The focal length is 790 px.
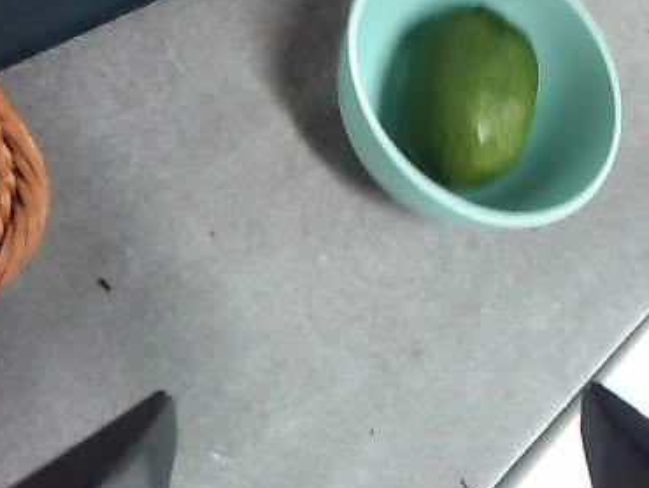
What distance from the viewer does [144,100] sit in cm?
31.3

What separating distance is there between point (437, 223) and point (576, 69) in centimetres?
9.1

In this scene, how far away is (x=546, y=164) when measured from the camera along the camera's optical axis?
0.342 metres

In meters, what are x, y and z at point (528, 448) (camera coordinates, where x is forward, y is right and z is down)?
(0.329, 0.085, 0.085)

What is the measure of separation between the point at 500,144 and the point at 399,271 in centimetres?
6.7

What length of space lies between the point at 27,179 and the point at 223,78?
121mm

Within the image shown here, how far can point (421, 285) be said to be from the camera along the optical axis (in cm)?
33.4

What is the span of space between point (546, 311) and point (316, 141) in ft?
0.419

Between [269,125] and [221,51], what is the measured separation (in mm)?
36

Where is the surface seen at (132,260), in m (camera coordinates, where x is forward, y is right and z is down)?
(0.294, -0.069, 0.006)

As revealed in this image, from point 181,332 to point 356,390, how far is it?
0.232 feet

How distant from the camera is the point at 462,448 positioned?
31.9 centimetres

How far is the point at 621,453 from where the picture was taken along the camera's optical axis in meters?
0.100

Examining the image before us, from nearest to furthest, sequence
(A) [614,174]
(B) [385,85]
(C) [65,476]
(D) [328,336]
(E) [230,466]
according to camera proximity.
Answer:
(C) [65,476] → (E) [230,466] → (D) [328,336] → (B) [385,85] → (A) [614,174]

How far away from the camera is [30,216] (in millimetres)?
223

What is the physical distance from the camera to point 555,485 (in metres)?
0.328

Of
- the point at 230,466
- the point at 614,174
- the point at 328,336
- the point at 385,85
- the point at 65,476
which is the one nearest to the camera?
the point at 65,476

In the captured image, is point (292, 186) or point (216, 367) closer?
point (216, 367)

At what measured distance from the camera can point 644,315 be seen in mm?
372

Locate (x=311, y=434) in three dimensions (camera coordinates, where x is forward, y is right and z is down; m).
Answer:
(0.299, -0.005, 0.071)

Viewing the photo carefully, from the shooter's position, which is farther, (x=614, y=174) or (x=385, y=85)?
(x=614, y=174)

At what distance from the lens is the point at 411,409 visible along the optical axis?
31.6cm

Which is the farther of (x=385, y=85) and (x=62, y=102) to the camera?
(x=385, y=85)
